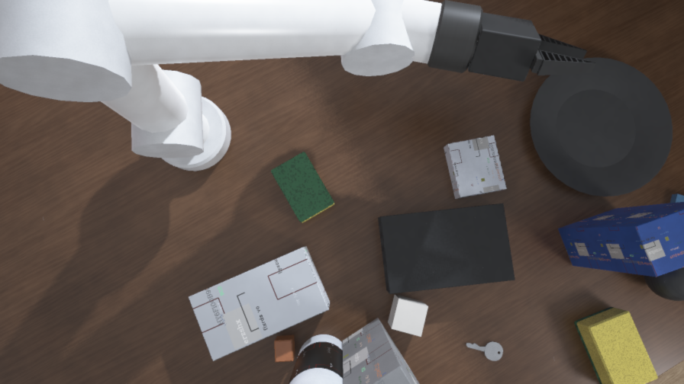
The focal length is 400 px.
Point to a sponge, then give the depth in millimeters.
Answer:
(302,187), 586 millimeters

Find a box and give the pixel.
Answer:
(259, 302)

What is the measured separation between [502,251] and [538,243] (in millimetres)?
84

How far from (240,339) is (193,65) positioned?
1.394 feet

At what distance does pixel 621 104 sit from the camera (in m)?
0.63

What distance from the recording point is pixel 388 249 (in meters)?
0.56

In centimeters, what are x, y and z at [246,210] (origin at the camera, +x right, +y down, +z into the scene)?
(-14.6, 2.9, 60.9)

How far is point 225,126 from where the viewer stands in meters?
0.59

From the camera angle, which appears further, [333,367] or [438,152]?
[438,152]

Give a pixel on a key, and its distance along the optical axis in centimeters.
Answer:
[488, 350], 58.6 centimeters

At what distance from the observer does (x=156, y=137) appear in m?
0.47

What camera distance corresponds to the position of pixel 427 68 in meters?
0.64

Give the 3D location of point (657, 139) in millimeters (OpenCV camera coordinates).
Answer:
(486, -81, 611)

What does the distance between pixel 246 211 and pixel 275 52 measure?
0.29 metres

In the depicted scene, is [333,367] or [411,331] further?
[411,331]

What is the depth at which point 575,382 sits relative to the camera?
1.917 ft

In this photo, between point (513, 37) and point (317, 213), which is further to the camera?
point (317, 213)

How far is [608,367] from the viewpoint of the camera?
55.2 cm

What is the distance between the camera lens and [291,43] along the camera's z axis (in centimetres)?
38.0

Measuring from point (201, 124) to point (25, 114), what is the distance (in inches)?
13.04
